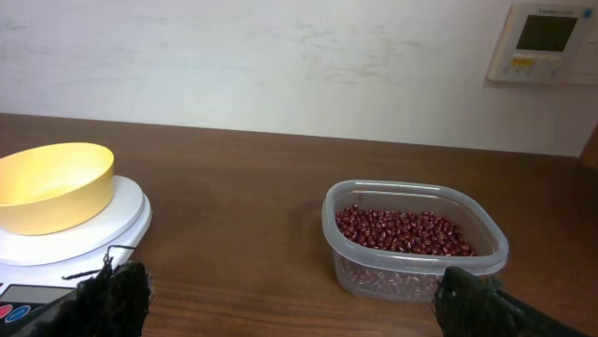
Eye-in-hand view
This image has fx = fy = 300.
Query: closest to fingertips? the bowl at <380, 274> / the scale at <40, 257>
Result: The bowl
